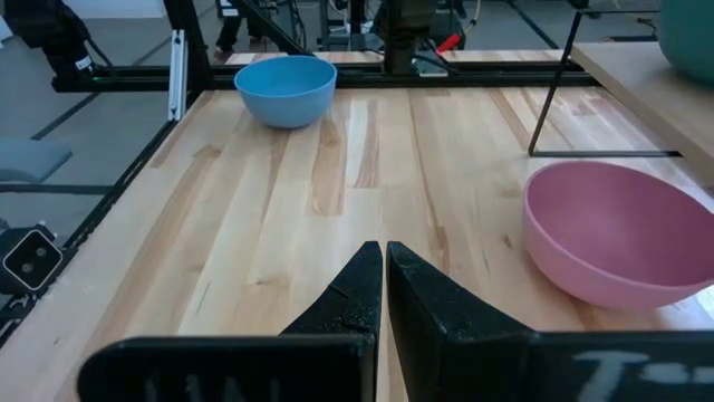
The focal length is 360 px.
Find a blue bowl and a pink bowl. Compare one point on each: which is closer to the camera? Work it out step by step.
Blue bowl: pixel (283, 84), depth ≈ 58.9 cm
Pink bowl: pixel (618, 229), depth ≈ 35.2 cm
Comparison: 35.2 < 58.9
Answer: pink bowl
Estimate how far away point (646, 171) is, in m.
0.456
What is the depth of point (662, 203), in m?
0.324
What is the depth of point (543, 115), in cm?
44.5
